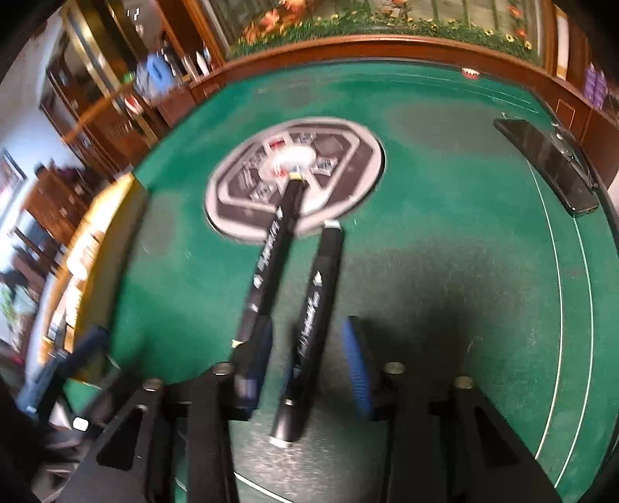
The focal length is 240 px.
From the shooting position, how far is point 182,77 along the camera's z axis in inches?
42.10

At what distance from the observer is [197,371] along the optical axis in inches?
5.76

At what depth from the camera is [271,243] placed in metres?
0.169

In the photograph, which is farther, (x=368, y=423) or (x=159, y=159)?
(x=159, y=159)

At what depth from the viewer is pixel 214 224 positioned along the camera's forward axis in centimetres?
21.6

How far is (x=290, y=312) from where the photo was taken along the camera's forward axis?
0.153 meters

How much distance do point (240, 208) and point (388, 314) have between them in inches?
6.36

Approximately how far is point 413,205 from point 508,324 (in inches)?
4.50

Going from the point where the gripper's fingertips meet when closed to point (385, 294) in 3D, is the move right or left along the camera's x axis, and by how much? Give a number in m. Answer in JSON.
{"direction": "right", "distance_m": 0.047}

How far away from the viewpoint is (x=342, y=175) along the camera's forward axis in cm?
20.3

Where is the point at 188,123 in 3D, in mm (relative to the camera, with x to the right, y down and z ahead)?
(-283, -322, 439)

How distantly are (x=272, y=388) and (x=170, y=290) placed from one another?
131 millimetres

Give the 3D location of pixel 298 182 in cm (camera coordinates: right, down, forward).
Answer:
(-0.8, -6.9, 20.1)

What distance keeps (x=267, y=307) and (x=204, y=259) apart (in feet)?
0.279

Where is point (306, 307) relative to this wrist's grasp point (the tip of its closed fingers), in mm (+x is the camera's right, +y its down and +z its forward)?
(-2, -9, 8)

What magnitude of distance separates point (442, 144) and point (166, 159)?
17.10 inches

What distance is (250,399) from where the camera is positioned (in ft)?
0.237

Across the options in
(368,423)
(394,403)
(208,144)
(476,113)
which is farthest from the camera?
(208,144)

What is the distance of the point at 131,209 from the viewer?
0.255 meters

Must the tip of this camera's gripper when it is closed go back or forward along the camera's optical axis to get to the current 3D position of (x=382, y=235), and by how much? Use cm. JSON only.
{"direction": "forward", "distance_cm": 3.5}

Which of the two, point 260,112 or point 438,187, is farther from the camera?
point 260,112

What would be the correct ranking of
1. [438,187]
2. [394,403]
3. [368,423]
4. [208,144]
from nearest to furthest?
[394,403] < [368,423] < [438,187] < [208,144]

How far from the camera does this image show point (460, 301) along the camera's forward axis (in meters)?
0.126

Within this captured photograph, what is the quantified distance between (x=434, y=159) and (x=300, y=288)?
0.569 feet

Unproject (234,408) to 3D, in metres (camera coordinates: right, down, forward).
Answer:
(-0.026, 0.051, 0.068)

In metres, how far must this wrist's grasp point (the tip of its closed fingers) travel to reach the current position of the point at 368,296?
0.042

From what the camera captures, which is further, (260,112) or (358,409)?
(260,112)
